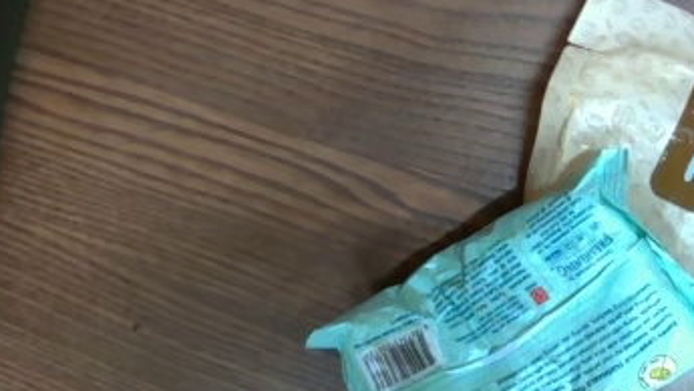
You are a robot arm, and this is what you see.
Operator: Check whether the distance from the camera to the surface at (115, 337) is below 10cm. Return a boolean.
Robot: False
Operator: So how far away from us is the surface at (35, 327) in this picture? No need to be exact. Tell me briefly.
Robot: Roughly 29cm.
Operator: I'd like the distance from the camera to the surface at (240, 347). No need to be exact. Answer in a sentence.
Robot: That's 27cm.
